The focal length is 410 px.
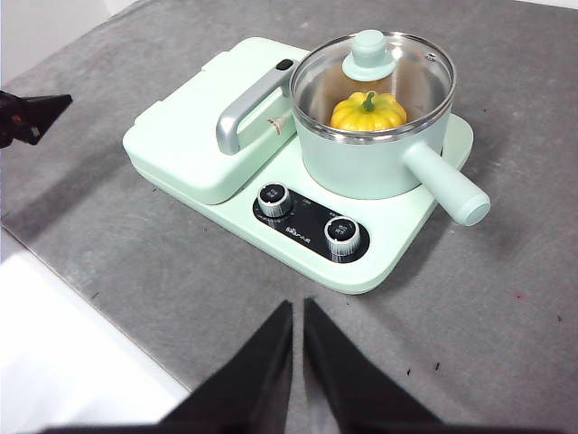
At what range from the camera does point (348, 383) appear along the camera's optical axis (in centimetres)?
7.7

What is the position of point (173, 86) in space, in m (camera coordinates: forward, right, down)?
(0.687, -0.206, -0.218)

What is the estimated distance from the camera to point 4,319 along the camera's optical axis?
0.458 metres

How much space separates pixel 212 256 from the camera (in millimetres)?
469

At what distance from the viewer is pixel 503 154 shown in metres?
0.499

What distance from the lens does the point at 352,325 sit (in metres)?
0.398

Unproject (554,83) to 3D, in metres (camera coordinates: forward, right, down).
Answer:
(0.559, 0.354, -0.181)

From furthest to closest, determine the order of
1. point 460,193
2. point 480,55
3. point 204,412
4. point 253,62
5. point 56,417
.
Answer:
point 480,55
point 253,62
point 56,417
point 460,193
point 204,412

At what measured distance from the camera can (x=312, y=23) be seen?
29.42 inches

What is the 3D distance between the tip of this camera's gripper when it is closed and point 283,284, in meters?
0.315

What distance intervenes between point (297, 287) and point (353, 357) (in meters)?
0.347

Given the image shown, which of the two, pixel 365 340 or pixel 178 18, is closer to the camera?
pixel 365 340

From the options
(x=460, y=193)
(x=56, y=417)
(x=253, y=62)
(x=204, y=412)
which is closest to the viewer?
(x=204, y=412)

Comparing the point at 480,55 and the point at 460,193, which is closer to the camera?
the point at 460,193

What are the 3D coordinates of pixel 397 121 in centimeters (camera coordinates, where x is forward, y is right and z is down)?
(41.3, 10.3, -9.6)

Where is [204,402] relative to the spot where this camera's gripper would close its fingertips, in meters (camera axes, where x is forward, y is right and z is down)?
(-0.051, -0.017, 0.003)

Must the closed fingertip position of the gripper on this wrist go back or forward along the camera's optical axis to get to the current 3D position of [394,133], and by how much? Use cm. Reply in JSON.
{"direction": "forward", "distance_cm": 22.6}

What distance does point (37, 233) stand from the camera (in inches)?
20.84

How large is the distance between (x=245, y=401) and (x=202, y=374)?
349mm

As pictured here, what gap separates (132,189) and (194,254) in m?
0.154

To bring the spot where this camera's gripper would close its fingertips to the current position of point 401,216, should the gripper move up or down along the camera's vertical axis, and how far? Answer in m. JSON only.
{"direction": "up", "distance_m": 0.029}

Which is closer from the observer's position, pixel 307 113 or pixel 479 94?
pixel 307 113

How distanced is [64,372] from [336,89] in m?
0.404

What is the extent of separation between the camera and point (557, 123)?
1.692 feet

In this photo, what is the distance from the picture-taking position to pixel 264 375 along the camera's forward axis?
3.14 inches

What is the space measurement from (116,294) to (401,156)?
0.341 metres

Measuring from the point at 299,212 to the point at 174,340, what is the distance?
182 millimetres
